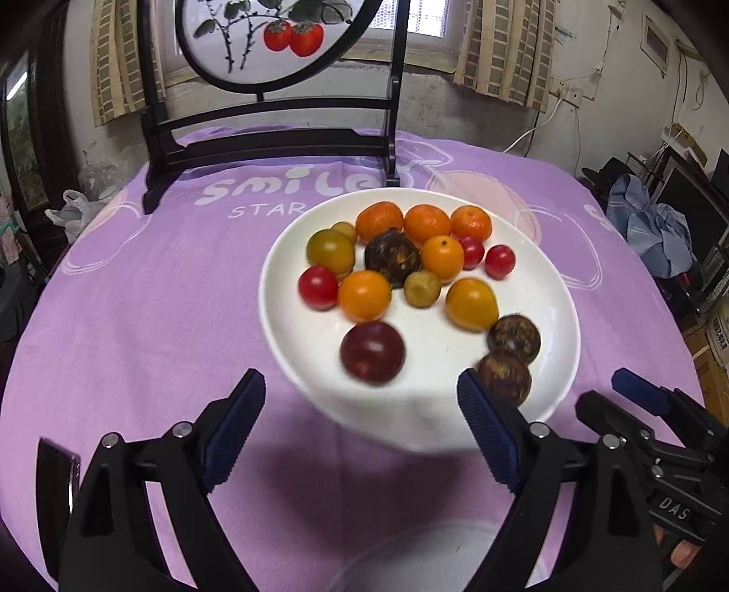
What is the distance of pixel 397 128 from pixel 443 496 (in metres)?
1.04

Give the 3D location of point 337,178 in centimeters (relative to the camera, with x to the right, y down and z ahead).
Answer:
(-2.9, -15.4, 33.3)

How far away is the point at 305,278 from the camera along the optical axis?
0.19 m

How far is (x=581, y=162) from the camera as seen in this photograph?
0.85 m

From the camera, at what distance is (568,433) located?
15.4cm

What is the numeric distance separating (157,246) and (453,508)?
0.35 m

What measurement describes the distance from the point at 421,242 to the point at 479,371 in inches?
5.05

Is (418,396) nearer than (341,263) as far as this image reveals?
Yes

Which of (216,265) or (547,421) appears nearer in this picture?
(547,421)

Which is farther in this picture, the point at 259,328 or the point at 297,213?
the point at 297,213

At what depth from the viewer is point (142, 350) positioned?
173 millimetres

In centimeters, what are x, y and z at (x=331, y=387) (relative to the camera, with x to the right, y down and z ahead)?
(-1.7, 5.2, 16.1)

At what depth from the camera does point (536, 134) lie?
800 millimetres

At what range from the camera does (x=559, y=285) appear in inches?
8.18

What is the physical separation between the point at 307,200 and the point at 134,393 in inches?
10.06

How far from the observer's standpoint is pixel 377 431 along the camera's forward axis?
0.421 feet

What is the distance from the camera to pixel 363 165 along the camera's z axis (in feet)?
1.20

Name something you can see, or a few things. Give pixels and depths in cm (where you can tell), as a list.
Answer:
- purple printed bedsheet-style cloth [159,296]: 20.7 cm
- decorative round screen [269,41]
